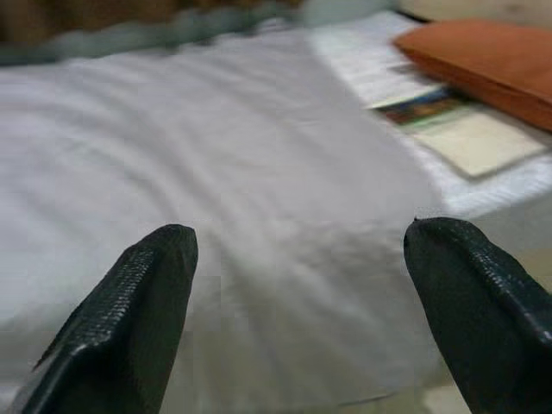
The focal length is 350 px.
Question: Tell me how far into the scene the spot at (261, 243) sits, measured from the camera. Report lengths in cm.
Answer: about 45 cm

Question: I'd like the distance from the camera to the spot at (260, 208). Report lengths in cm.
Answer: about 47 cm

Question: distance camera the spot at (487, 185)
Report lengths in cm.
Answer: about 54 cm

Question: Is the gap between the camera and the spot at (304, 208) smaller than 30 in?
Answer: yep

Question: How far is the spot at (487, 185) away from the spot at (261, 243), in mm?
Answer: about 369 mm

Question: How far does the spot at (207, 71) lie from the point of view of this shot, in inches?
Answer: about 37 in

